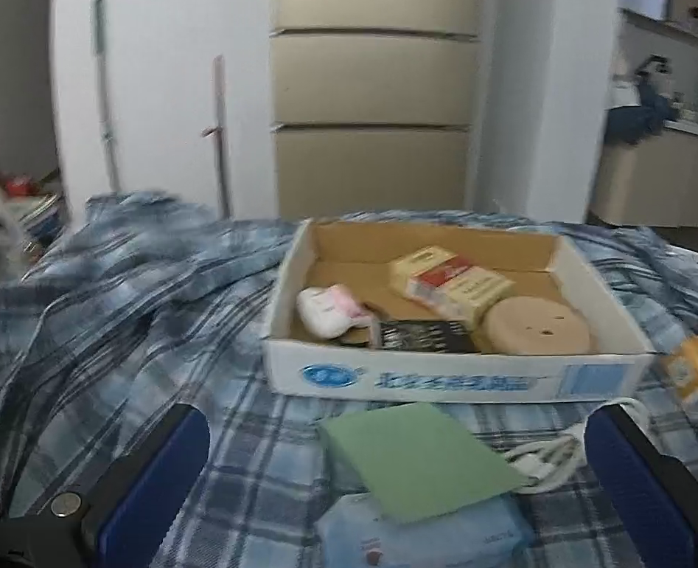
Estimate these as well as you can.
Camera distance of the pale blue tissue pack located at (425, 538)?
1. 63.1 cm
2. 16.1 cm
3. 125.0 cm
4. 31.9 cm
2.
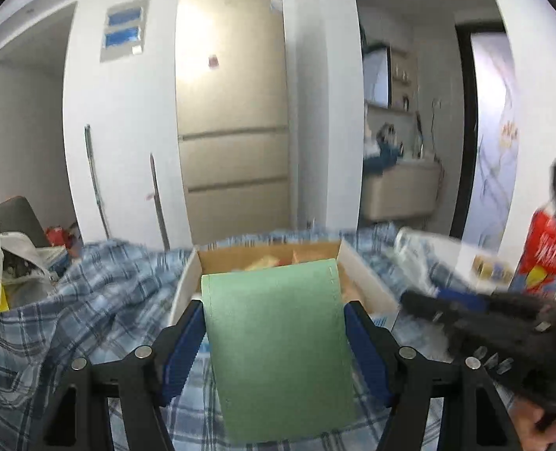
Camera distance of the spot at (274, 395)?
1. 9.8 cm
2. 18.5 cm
1.
